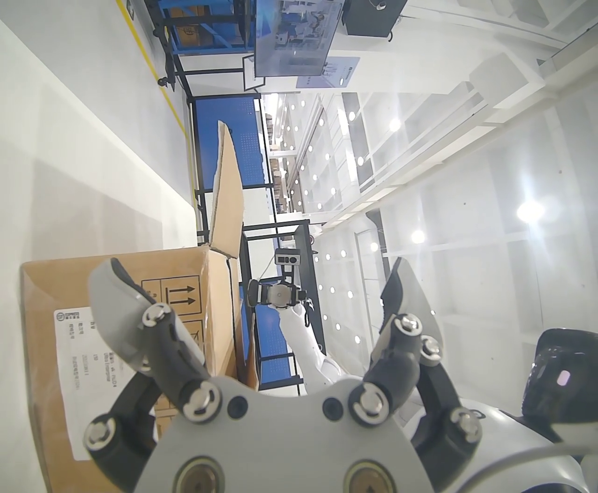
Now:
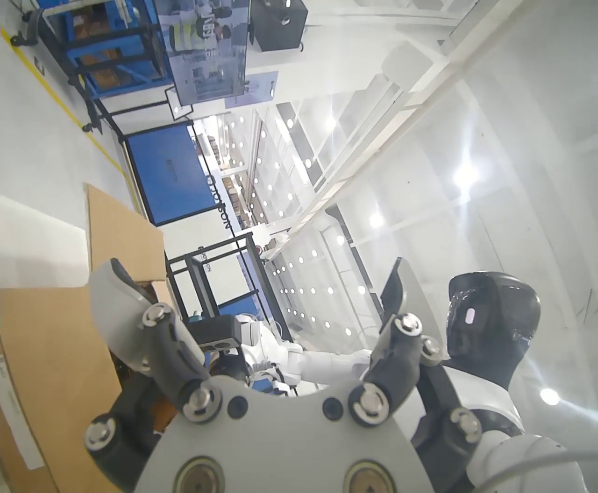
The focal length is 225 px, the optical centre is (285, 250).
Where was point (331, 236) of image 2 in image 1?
[364, 241]
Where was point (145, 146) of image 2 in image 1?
[210, 111]
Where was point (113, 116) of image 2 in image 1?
[187, 76]
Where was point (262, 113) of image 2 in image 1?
[325, 100]
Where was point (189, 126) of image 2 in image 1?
[256, 99]
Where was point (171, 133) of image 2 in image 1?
[237, 103]
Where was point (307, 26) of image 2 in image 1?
[402, 16]
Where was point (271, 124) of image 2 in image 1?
[332, 113]
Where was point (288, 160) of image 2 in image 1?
[341, 153]
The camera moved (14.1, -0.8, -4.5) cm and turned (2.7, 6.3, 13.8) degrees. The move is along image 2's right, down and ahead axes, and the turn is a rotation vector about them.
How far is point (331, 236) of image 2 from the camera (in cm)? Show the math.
In image 1: (364, 241)
Lens distortion: small
Corrected for the turn = (364, 241) rotated by (-2.7, -6.3, -13.8) degrees = (334, 237)
Parallax in x = 334 − 331 = 3 px, too small to triangulate
Estimated depth ≈ 591.4 cm
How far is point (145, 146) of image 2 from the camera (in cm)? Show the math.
In image 1: (210, 111)
Lens distortion: small
Corrected for the turn = (210, 111) rotated by (-2.7, -6.3, -13.8) degrees = (153, 144)
Parallax in x = 153 − 145 = 8 px, too small to triangulate
Estimated depth ≈ 317.4 cm
